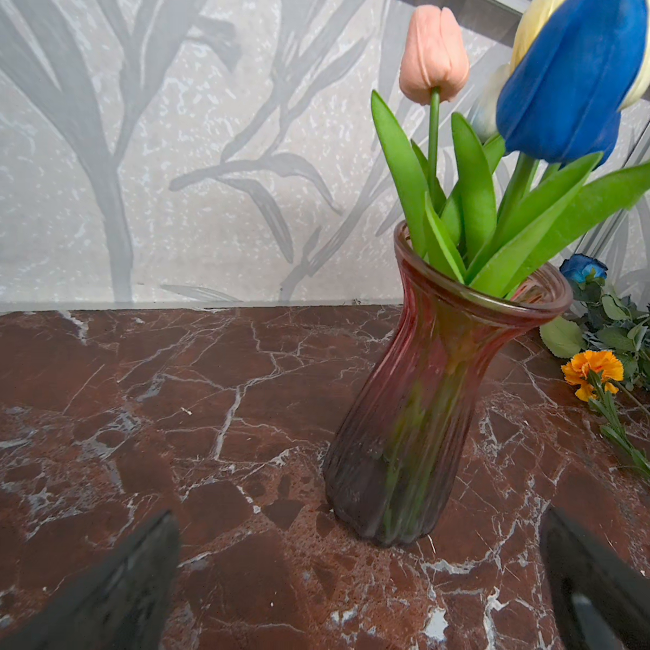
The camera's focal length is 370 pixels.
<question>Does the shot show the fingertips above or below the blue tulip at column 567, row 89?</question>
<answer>In the shot, the fingertips are below the blue tulip at column 567, row 89.</answer>
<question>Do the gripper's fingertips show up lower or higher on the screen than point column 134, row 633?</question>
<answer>In the 2D image, the gripper's fingertips appear higher than point column 134, row 633.</answer>
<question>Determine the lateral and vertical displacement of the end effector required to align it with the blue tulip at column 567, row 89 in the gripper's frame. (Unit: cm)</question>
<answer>In the wrist camera view, aligning the jaws with the blue tulip at column 567, row 89 takes a move of 6.0 cm right and 9.7 cm up.</answer>
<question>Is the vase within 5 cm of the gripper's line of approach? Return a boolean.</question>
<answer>False</answer>
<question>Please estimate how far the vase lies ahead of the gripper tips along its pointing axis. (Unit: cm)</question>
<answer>The gripper's remaining advance to be level with the vase is 11.9 cm.</answer>
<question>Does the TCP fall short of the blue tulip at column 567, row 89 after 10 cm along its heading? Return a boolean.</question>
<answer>False</answer>
